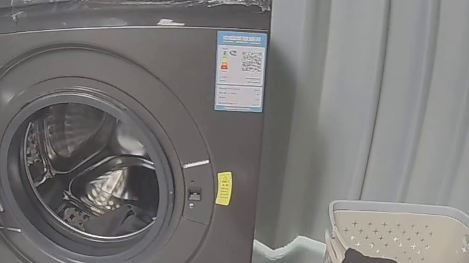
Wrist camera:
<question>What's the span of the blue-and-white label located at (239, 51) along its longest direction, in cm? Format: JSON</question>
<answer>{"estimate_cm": 11.0}</answer>
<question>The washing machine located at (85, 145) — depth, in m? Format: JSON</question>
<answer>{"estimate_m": 0.820}</answer>
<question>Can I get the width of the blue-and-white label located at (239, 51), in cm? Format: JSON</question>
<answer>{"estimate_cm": 6.7}</answer>
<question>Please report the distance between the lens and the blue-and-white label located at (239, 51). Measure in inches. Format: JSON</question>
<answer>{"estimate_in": 17.0}</answer>
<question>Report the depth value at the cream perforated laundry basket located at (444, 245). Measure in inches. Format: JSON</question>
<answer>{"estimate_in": 29.0}</answer>
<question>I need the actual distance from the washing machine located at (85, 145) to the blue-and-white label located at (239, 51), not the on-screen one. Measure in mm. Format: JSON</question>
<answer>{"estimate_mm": 551}</answer>
